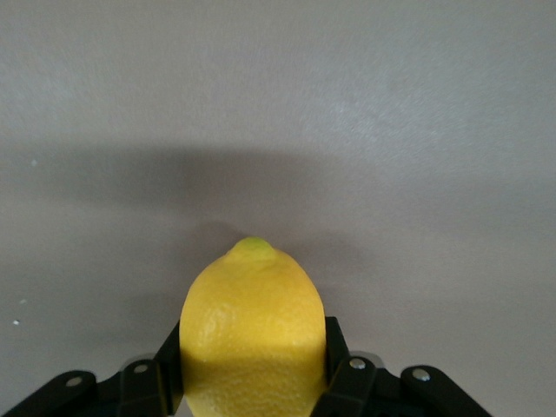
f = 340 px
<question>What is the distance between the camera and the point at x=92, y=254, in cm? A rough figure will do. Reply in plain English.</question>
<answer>The point at x=92, y=254 sits 19 centimeters from the camera.</answer>
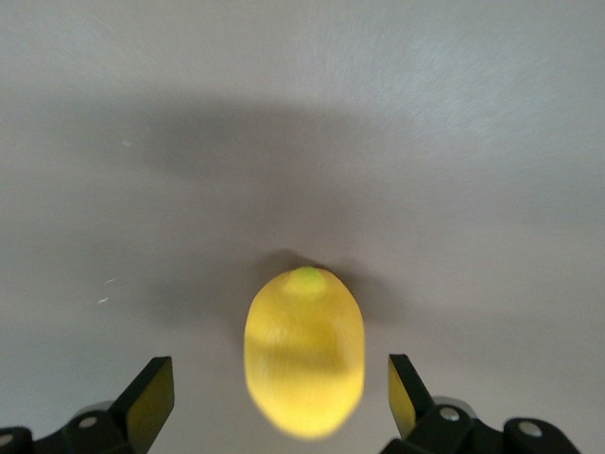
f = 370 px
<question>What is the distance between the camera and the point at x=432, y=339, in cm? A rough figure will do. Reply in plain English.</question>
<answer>The point at x=432, y=339 sits 22 centimeters from the camera.</answer>
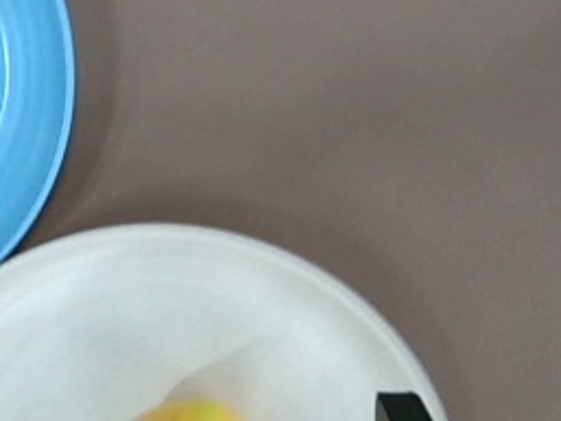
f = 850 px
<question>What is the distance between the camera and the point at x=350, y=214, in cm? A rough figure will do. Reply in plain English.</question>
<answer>The point at x=350, y=214 sits 34 centimeters from the camera.</answer>
